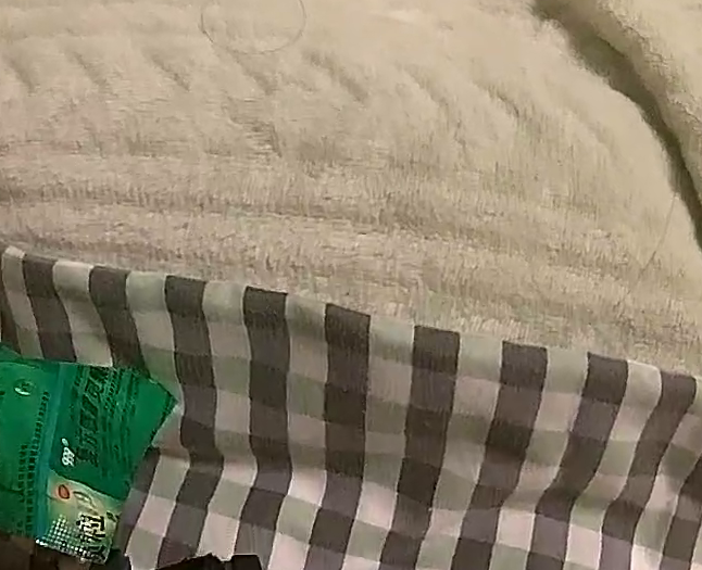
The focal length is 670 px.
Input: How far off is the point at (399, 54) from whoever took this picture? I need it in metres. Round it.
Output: 0.17
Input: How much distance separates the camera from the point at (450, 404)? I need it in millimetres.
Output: 141
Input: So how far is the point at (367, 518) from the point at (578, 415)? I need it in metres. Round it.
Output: 0.06
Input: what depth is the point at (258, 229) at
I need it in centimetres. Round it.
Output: 15
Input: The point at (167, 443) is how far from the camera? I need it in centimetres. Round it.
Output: 16
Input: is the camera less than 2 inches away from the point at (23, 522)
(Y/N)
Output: N
